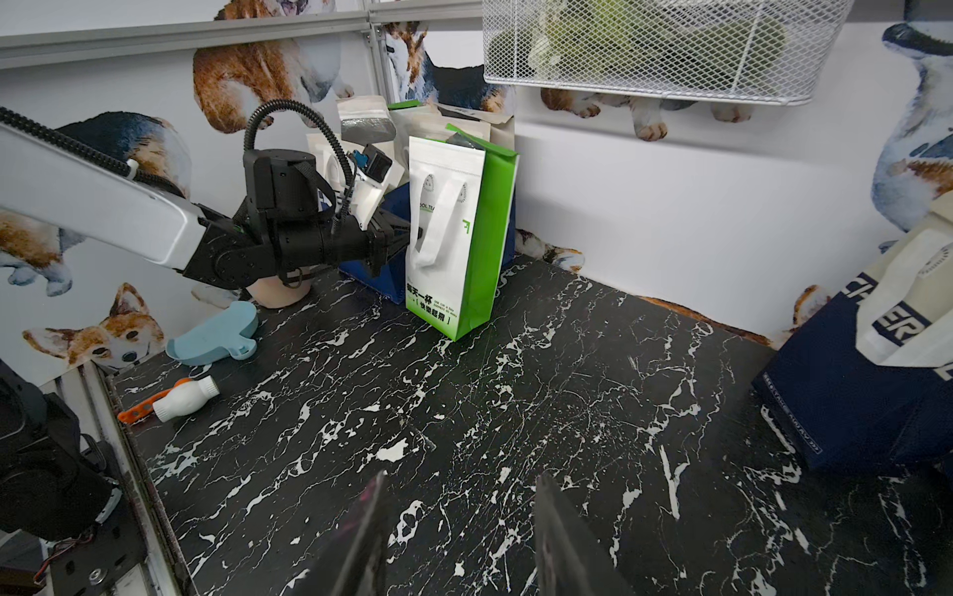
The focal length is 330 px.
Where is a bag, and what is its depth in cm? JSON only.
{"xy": [454, 255], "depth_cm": 46.8}
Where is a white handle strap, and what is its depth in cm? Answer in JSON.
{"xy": [451, 189], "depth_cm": 42.5}
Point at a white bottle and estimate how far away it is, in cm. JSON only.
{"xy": [186, 398], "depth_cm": 47.8}
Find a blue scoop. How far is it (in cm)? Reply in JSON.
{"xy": [216, 340], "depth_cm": 56.9}
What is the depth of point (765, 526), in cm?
34.7
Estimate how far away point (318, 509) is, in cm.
38.7
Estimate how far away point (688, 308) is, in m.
0.603
